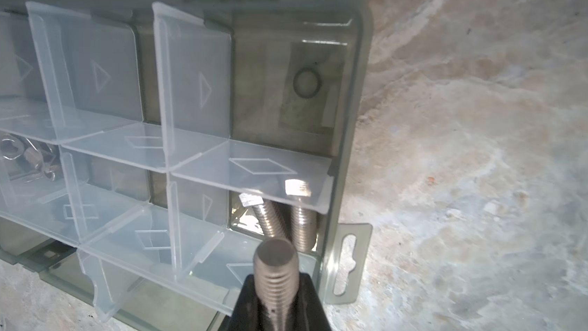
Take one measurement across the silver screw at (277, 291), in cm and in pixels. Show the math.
Real span ≈ 1.3 cm
Opposite edges: (256, 292), (297, 291)
Apparent span = √((297 − 256)² + (292 − 291)²) = 41 px
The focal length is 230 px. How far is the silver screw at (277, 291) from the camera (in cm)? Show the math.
Depth = focal length × real span / apparent span = 230 × 1.3 / 41 = 7.3 cm
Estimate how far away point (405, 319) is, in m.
0.152
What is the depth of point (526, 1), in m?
0.095
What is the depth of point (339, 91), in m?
0.127
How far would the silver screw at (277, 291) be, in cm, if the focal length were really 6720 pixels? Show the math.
Depth = focal length × real span / apparent span = 6720 × 1.3 / 41 = 213.1 cm
